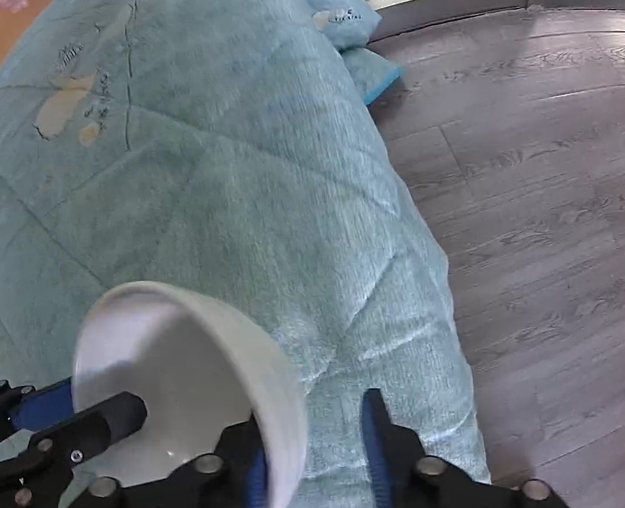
what is distance of the surface at (102, 95) to the camera
Use a full sentence.
The estimated depth of the surface at (102, 95) from the camera is 22.3cm.

camera to the surface at (503, 375) distance pls
Use a full sentence.
The surface at (503, 375) has a depth from the camera of 52.9cm.

depth of the surface at (272, 331)
Use a full sentence.
Measured from the camera, the surface at (272, 331) is 15.2cm away.

Depth order question: does the surface at (580, 444) come after the surface at (351, 422) going away from the camera?
Yes.

Judge whether the surface at (35, 446) lies more than 5cm away from the camera.
Yes.

Could you estimate how far the surface at (98, 181) is from the camera? Use a full sentence.
The surface at (98, 181) is at a depth of 20.5cm.

